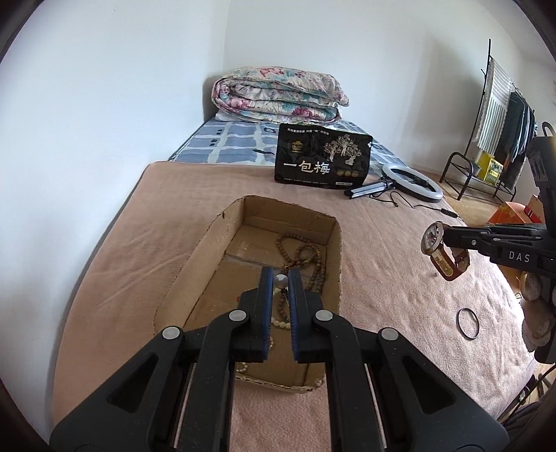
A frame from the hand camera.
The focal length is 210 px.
Q: Which object, the spot at (252, 42) or the spot at (157, 339), has more distance to the camera?
A: The more distant is the spot at (252, 42).
Q: How far away does the spot at (339, 177) sit from the point where this was shot?
A: Its depth is about 520mm.
Q: I need to know which is nearer the camera, the spot at (354, 106) or the spot at (237, 328).
A: The spot at (237, 328) is nearer the lens.
Q: does the spot at (207, 80) exceed 570mm in distance from the camera
Return a boolean.
A: true
Q: How far into the scene is the spot at (230, 111), counting from the camera?
A: The spot at (230, 111) sits about 1006mm away.
Q: What is the direct line distance between the spot at (230, 111) and the spot at (252, 42)?
A: About 704mm apart.
